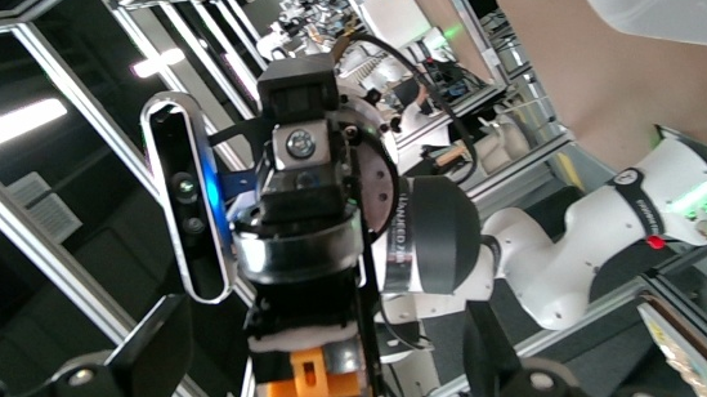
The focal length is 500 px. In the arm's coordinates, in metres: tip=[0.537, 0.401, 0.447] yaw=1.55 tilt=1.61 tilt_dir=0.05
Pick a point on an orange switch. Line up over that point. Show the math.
Orange switch: at (323, 393)
Going straight down, the gripper lands: right of the picture
Error right in the picture: about 0.068 m (as if seen from straight overhead; perspective puts the point's pixel left of the landing spot)
Error up in the picture: about -0.070 m
Picture right, in the arm's axes = (cos(yaw), sin(yaw)) = (cos(1.55), sin(1.55)) = (0.021, 1.000)
Picture up, in the arm's axes = (-sin(yaw), cos(yaw)) = (-1.000, 0.021)
Move = error right * picture right + error up * picture up = 0.068 * (0.021, 1.000) + (-0.070) * (-1.000, 0.021) = (0.071, 0.067) m
Target = tip + move = (0.537, 0.401) + (0.071, 0.067) = (0.608, 0.468) m
Length of the move = sqrt(0.071^2 + 0.067^2) = 0.098 m
Lined up to begin with (within 0.02 m)? 0.098 >= 0.02, so no
